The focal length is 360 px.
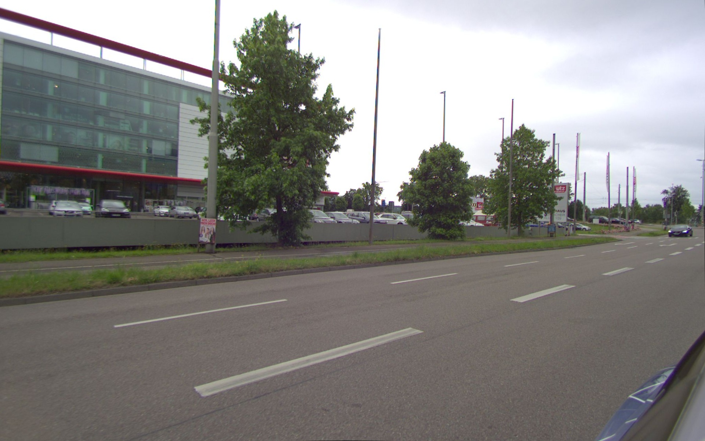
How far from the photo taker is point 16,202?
53419 mm

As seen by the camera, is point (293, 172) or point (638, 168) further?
point (638, 168)

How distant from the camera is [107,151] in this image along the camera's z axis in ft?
202

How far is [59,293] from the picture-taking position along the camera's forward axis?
275 inches

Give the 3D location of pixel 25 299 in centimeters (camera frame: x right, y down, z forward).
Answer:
(-585, 145, 662)

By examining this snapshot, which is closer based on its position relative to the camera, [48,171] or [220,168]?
[220,168]

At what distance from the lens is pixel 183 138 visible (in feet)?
227

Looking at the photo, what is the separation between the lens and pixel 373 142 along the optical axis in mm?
19679

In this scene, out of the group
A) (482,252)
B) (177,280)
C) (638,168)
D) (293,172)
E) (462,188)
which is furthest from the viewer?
(638,168)

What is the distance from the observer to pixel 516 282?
905 centimetres

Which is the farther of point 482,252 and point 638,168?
point 638,168

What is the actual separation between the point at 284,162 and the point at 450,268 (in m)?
8.07

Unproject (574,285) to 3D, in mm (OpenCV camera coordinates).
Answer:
(5453, 1594, 8770)

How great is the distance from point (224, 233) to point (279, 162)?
24.0 feet

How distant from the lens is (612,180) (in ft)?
172

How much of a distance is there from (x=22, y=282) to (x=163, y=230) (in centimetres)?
1179

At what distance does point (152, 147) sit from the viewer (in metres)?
66.3

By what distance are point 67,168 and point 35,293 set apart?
58770 mm

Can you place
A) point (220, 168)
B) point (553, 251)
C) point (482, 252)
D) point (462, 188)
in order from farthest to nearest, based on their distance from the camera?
point (462, 188), point (553, 251), point (482, 252), point (220, 168)

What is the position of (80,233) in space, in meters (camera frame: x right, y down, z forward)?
(-11.95, 0.75, 16.32)

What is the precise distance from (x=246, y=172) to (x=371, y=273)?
26.2 feet

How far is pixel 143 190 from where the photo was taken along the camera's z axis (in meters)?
65.7

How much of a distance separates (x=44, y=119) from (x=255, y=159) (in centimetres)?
5961
